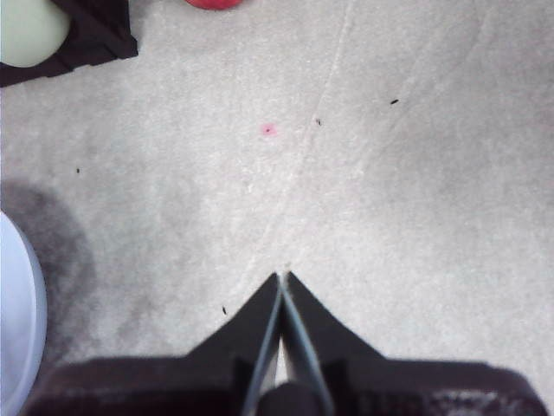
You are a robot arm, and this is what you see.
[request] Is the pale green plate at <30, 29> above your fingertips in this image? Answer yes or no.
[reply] yes
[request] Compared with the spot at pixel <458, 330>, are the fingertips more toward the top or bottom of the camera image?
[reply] top
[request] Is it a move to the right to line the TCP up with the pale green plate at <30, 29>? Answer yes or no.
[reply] no
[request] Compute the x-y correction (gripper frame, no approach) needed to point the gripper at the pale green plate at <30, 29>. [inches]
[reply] 6.2 inches to the left, 3.4 inches up
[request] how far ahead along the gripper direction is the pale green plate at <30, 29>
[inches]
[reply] 6.0 inches
